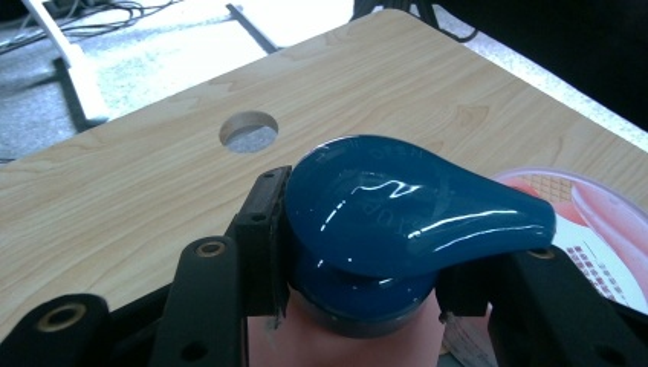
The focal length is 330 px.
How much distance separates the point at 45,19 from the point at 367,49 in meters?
1.358

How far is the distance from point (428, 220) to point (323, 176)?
0.026 m

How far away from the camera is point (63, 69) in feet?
4.321

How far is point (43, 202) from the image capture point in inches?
9.53

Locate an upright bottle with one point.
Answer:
(359,340)

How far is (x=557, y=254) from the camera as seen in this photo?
0.069m

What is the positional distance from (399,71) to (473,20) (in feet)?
3.505

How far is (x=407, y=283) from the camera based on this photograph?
7.9 centimetres

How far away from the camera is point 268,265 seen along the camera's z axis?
0.078m

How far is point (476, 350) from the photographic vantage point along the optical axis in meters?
0.154

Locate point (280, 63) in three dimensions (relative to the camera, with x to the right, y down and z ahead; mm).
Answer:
(-45, -123, 339)

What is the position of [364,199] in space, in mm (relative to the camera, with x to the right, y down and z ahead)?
(9, 3, 73)

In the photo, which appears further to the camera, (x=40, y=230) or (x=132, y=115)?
(x=132, y=115)

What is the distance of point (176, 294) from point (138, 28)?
179.5 cm

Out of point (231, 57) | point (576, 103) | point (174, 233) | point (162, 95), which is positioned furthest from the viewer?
point (231, 57)

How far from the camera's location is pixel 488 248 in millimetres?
70

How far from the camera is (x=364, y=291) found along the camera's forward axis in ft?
0.259

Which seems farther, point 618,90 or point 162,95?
point 162,95
